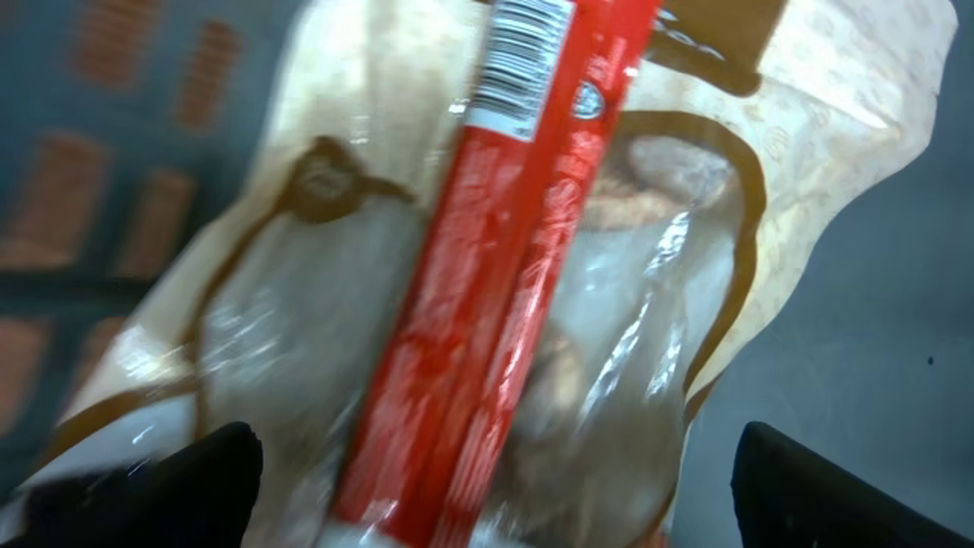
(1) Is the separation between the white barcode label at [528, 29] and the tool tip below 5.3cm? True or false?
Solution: false
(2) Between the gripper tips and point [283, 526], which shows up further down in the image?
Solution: point [283, 526]
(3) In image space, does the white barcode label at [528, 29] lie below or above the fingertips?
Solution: above
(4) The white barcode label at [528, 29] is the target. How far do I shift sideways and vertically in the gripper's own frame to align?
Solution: right: 0.9cm; up: 7.3cm
